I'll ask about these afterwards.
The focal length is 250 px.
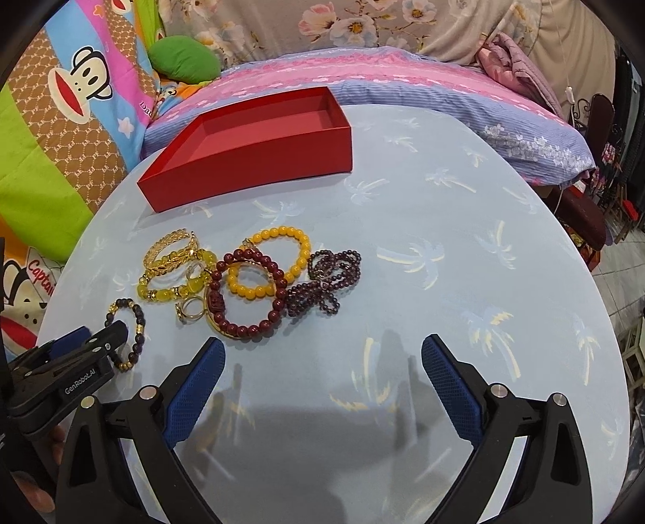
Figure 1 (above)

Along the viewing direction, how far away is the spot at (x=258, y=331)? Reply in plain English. The range from the camera to the spot at (x=258, y=331) is 14.3 centimeters.
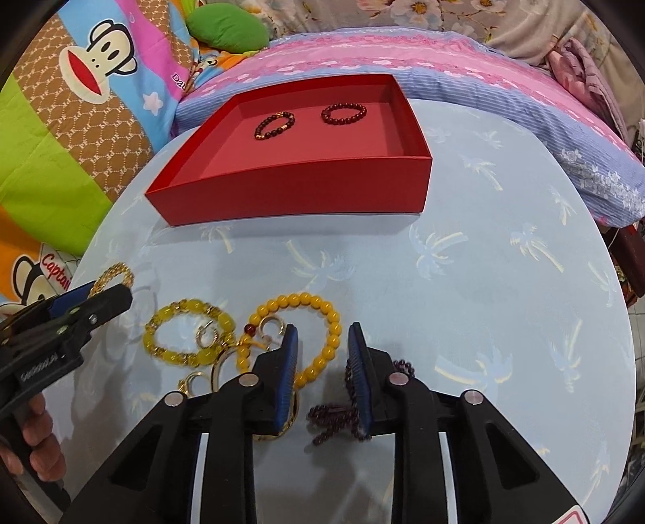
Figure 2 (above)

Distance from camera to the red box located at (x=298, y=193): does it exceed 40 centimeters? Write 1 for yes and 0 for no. 0
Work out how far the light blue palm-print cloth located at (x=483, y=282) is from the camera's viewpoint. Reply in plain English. Measured from the camera, the light blue palm-print cloth located at (x=483, y=282) is 14.1 centimeters away.
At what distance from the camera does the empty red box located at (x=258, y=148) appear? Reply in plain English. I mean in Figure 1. The distance between the lens and the empty red box located at (x=258, y=148) is 21.0 centimeters.
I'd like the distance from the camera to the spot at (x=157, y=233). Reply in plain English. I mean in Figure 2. Seen from the camera, the spot at (x=157, y=233) lies at a depth of 22.3 centimeters.
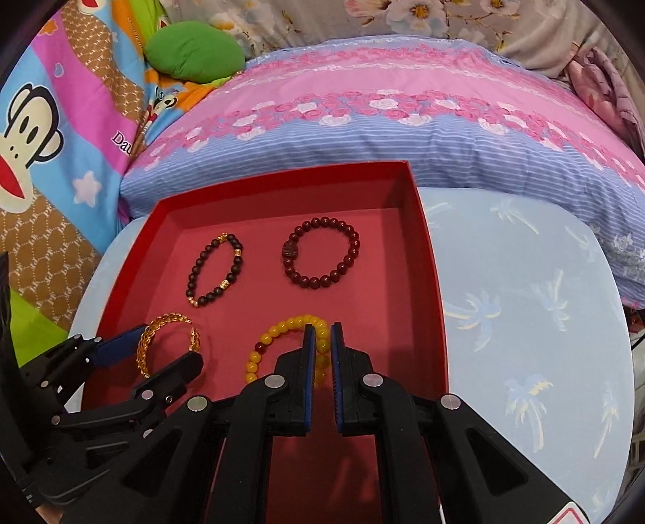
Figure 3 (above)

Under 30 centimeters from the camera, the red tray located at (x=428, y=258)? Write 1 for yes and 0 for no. 1
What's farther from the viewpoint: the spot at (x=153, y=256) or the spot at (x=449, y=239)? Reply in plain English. Comparing the spot at (x=153, y=256) with the spot at (x=449, y=239), the object at greater depth is the spot at (x=153, y=256).
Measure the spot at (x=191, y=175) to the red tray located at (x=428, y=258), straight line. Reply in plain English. The estimated distance from the red tray located at (x=428, y=258) to the spot at (x=191, y=175) is 30.4 centimeters.
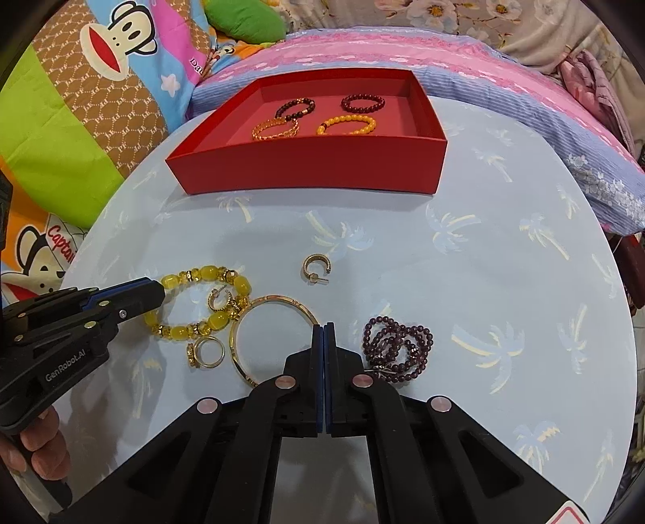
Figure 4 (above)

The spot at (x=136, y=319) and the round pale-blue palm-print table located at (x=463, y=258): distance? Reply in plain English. distance from the spot at (x=136, y=319) to the round pale-blue palm-print table located at (x=463, y=258) is roughly 24.8 centimeters
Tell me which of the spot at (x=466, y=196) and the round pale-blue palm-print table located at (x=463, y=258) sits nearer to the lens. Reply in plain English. Of the spot at (x=466, y=196) and the round pale-blue palm-print table located at (x=463, y=258), the one in front from the camera's view is the round pale-blue palm-print table located at (x=463, y=258).
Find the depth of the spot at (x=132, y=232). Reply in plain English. The spot at (x=132, y=232) has a depth from the camera of 21.5 centimeters.
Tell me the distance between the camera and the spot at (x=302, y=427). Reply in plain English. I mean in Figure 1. Measured from the camera, the spot at (x=302, y=427) is 11.5 centimeters away.
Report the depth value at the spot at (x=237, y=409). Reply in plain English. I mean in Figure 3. The camera is separated from the spot at (x=237, y=409) by 6.0 centimeters.
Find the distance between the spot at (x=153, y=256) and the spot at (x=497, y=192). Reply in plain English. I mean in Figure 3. The estimated distance from the spot at (x=497, y=192) to the spot at (x=153, y=256) is 34.4 centimeters.
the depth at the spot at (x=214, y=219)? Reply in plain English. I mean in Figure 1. The depth of the spot at (x=214, y=219) is 22.2 centimeters.
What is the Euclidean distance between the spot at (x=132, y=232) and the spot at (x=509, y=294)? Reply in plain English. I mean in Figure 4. Going straight from the spot at (x=132, y=232) to the spot at (x=509, y=294) covers 34.8 centimeters.
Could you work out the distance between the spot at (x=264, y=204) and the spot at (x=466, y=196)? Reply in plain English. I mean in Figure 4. The vector from the spot at (x=264, y=204) to the spot at (x=466, y=196) has a length of 16.7 centimeters.
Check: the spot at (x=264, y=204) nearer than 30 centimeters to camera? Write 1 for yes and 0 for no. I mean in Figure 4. 1
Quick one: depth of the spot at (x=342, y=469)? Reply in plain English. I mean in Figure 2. The camera sees the spot at (x=342, y=469) at a depth of 10.1 centimeters.
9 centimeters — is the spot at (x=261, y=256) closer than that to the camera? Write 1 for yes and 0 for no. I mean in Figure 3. 0
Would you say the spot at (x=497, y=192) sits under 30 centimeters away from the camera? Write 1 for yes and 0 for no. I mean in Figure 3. 1
